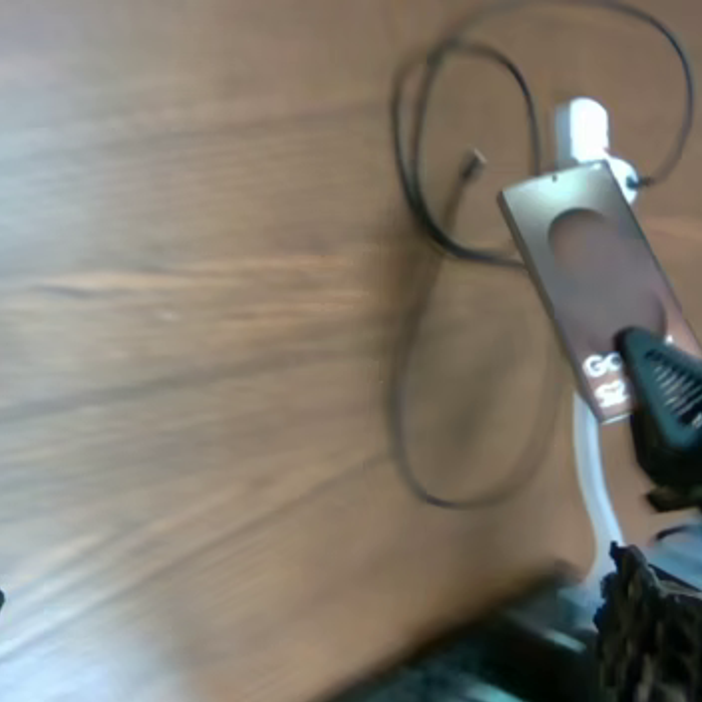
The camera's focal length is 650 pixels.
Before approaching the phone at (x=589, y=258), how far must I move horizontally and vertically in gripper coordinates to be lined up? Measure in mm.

right: 185 millimetres / down: 51 millimetres

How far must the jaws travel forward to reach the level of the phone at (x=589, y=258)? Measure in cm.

~33.0 centimetres

